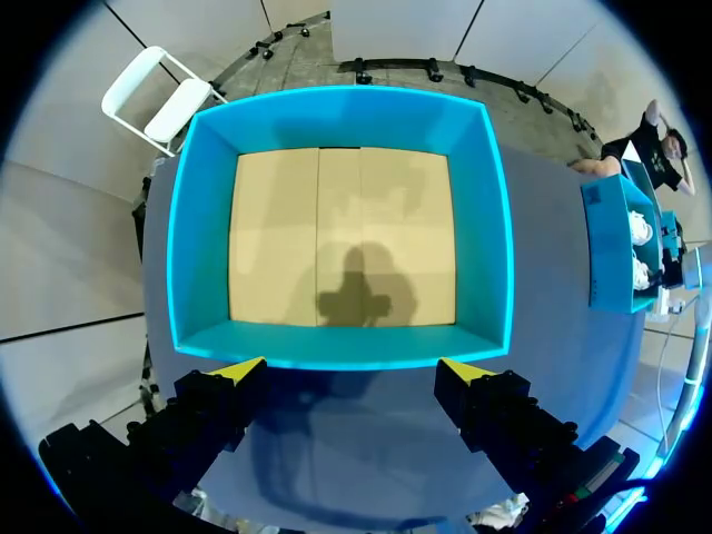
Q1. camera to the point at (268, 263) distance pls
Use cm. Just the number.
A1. 34

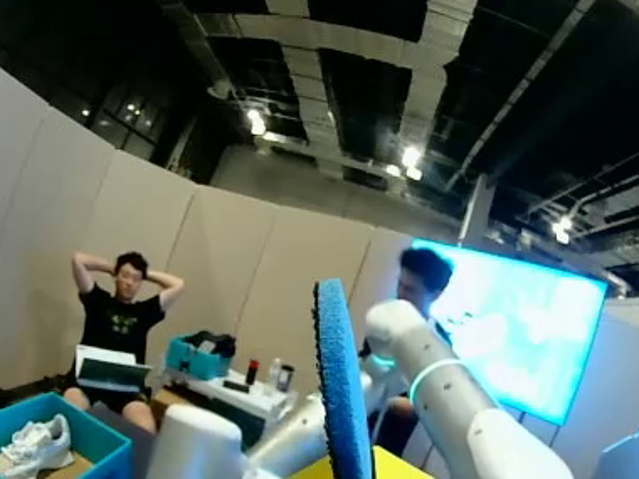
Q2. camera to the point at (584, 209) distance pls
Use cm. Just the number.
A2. 499

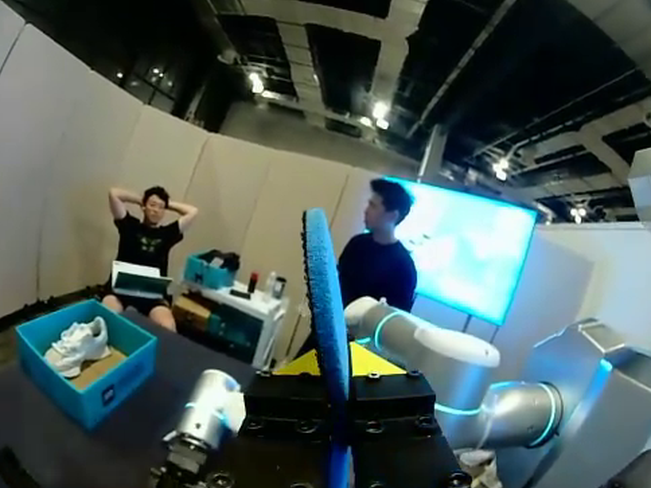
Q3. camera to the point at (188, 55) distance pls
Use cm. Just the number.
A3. 454

